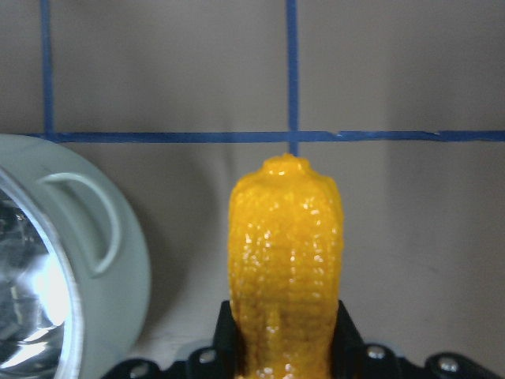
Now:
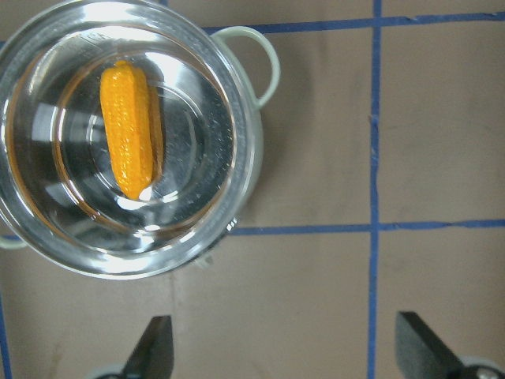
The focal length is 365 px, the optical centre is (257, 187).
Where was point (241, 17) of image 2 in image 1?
[135, 123]
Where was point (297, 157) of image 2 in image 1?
[196, 287]
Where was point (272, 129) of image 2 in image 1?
[167, 252]
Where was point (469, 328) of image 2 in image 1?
out of view
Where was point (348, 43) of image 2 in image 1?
[258, 159]
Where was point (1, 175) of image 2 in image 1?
out of view
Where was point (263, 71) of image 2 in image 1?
[158, 185]
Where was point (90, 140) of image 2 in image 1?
out of view
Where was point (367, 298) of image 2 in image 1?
out of view
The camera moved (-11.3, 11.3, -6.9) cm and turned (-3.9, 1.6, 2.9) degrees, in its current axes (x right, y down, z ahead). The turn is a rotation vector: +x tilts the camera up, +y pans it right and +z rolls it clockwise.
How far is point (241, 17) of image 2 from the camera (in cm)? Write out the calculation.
Match in image 1: (135, 123)
Lens distortion: small
With the camera's turn undone = (135, 123) rotated by (3.9, -1.6, -2.9) degrees = (118, 103)
Parallax in x = 118 − 241 = -123 px
Pixels from centre = 118 − 257 = -139 px
Depth = (focal length × move right − pixels from centre × move ahead) ÷ parallax = (365 × (-11.3) − (-139) × (-6.9)) ÷ (-123) = (-4124.5 − 959.1) ÷ (-123) = -5083.6 ÷ (-123) = 41.3 cm
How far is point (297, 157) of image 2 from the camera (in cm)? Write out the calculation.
Match in image 1: (196, 287)
Lens distortion: small
With the camera's turn undone = (196, 287) rotated by (3.9, -1.6, -2.9) degrees = (191, 264)
Parallax in y = 264 − 157 = 107 px
Pixels from centre = 264 − 187 = 77 px
Depth = (focal length × move down − pixels from centre × move ahead) ÷ parallax = (365 × 11.3 − 77 × (-6.9)) ÷ 107 = (4124.5 − (-531.3)) ÷ 107 = 4655.8 ÷ 107 = 43.5 cm
